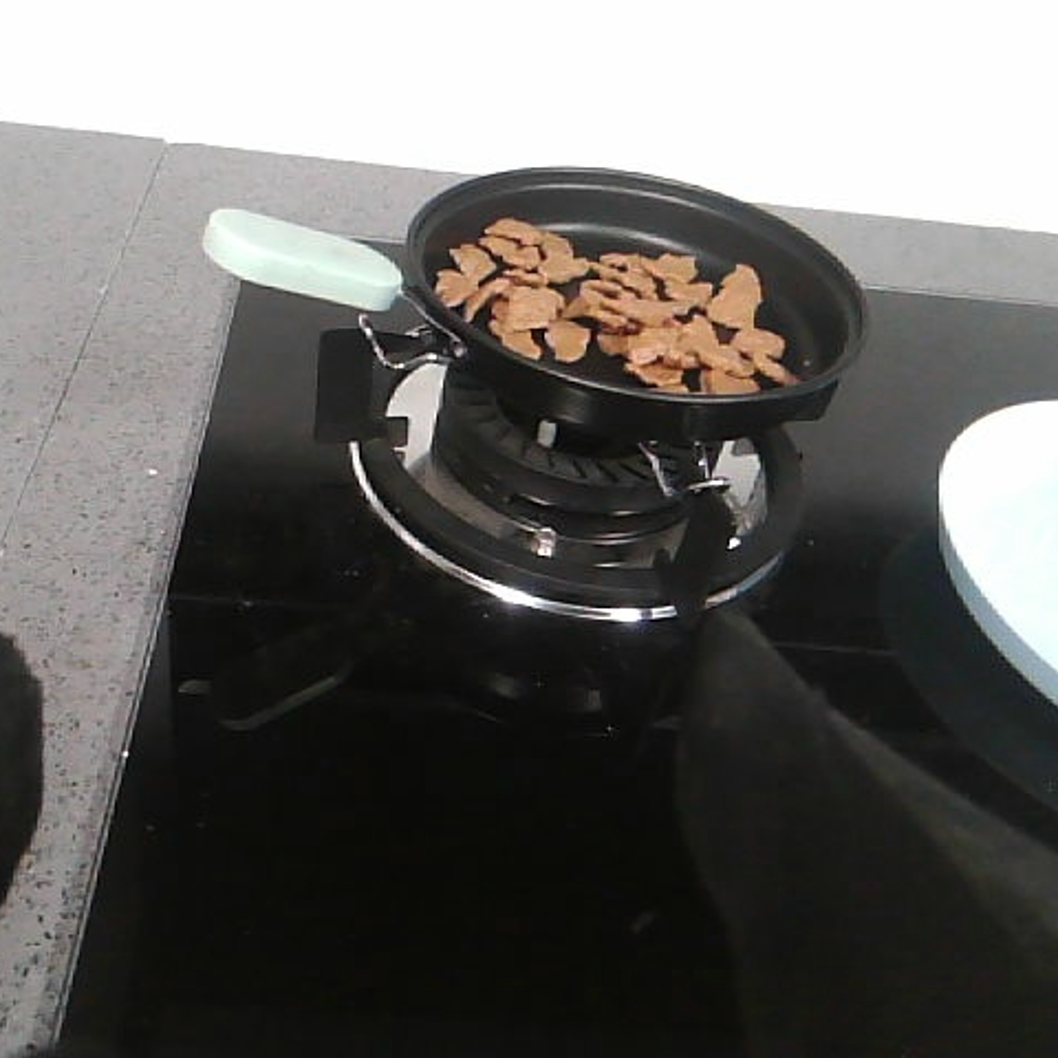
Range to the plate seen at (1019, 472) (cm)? 44.2 centimeters from the camera.
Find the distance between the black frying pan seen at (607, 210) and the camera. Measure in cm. Close to 45.3 centimeters.
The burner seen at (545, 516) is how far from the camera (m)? Roughly 0.384 meters from the viewpoint.
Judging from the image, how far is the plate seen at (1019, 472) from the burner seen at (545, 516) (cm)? It comes to 20.8 centimeters.
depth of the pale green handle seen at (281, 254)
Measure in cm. That's 31.2 centimeters.
